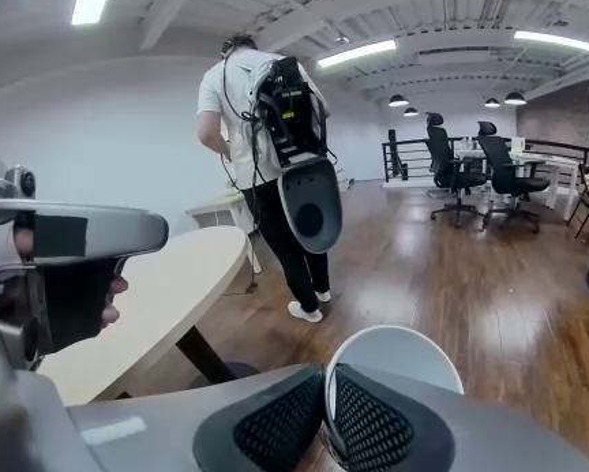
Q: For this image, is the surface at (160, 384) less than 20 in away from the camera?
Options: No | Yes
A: No
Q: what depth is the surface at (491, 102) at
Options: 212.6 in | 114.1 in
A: 114.1 in
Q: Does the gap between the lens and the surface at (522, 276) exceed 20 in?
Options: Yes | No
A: Yes
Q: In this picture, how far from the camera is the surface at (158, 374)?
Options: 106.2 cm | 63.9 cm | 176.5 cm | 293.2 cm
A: 106.2 cm
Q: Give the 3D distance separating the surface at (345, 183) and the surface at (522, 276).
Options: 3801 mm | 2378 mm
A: 3801 mm
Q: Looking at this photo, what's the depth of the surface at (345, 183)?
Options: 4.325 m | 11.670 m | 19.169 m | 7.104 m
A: 4.325 m
